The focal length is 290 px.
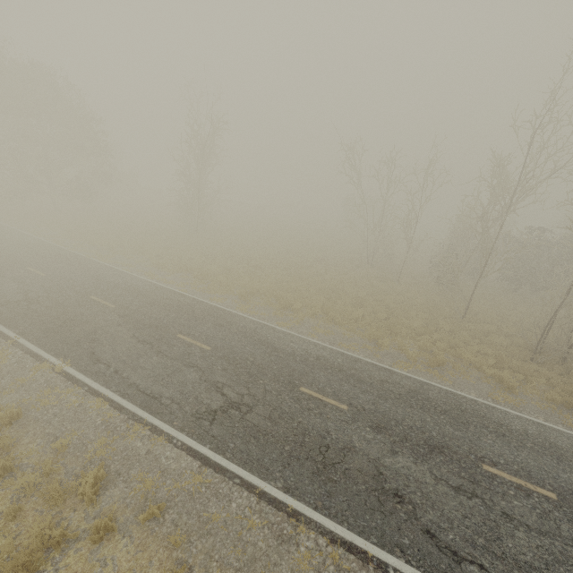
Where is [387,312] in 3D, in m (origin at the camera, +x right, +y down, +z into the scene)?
(6.27, 1.59, 17.83)

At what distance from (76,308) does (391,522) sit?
14.7 metres

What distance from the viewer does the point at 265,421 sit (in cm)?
888

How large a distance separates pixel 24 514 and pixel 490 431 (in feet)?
42.7

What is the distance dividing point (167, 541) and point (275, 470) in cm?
272

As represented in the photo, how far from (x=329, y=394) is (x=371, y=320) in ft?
24.1

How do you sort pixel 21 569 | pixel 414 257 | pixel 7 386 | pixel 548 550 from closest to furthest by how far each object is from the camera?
pixel 21 569, pixel 548 550, pixel 7 386, pixel 414 257

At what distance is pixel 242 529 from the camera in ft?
20.9

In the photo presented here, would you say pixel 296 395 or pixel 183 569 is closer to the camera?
pixel 183 569

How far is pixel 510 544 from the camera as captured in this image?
21.6 ft

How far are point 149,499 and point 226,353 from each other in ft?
18.4

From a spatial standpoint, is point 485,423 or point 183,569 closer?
point 183,569

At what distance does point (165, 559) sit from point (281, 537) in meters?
2.39

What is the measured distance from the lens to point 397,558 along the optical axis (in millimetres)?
6121

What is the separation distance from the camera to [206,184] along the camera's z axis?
30.4 meters

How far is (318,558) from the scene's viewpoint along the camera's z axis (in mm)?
6051

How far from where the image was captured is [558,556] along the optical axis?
6.49 m

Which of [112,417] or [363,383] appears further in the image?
[363,383]

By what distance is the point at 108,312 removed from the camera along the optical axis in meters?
13.4

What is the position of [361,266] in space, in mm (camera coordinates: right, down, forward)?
(7217, -1945, 27656)

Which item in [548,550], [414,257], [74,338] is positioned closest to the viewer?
[548,550]
